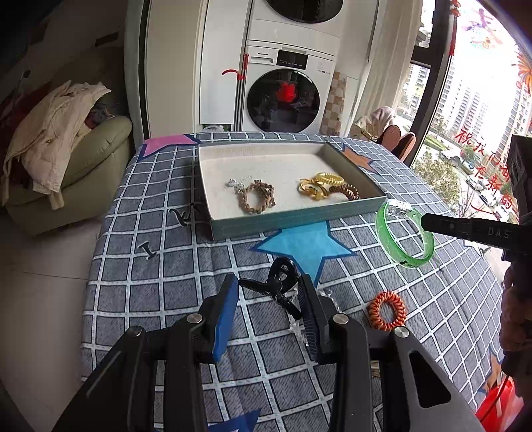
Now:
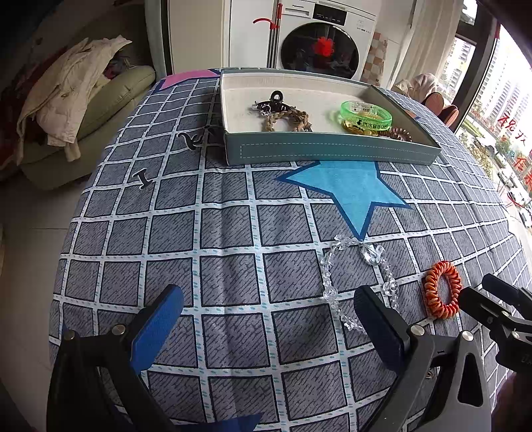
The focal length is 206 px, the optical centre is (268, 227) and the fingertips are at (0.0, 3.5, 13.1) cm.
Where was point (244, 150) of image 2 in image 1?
[225, 230]
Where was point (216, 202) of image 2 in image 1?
[209, 270]
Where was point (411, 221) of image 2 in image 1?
[357, 265]
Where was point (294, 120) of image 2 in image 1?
[262, 193]
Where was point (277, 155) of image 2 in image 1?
[249, 230]
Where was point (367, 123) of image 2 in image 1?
[321, 186]
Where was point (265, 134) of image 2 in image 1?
[240, 217]
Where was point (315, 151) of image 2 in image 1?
[277, 224]
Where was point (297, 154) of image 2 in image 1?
[264, 228]
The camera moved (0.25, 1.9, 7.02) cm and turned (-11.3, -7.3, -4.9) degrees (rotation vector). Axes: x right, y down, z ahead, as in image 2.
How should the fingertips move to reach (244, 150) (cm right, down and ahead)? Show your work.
Same point in image 1: (225, 230)
Lens distortion: too large to triangulate
Depth by eye ≈ 16.7 cm
Right of the camera ≈ -2.1 cm
Down from the camera ≈ -6.6 cm
Offset = (right, down, depth) − fingertips = (-2.1, -6.6, 16.7) − (0.0, 3.5, 13.1) = (-2.1, -10.1, 3.6) cm
Would the fingertips close on that exact spot? no
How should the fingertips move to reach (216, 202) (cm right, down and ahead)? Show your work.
Same point in image 1: (209, 270)
Lens distortion: too large to triangulate
Depth by eye ≈ 15.8 cm
Right of the camera = (x − centre x) × depth ÷ focal length = (216 − 268) × 15.8 ÷ 206 = -4.0 cm
Down from the camera = (y − centre y) × depth ÷ focal length = (202 − 227) × 15.8 ÷ 206 = -1.9 cm
Offset = (right, down, depth) − fingertips = (-4.0, -1.9, 15.8) − (0.0, 3.5, 13.1) = (-4.0, -5.4, 2.7) cm
Would the fingertips close on that exact spot? no
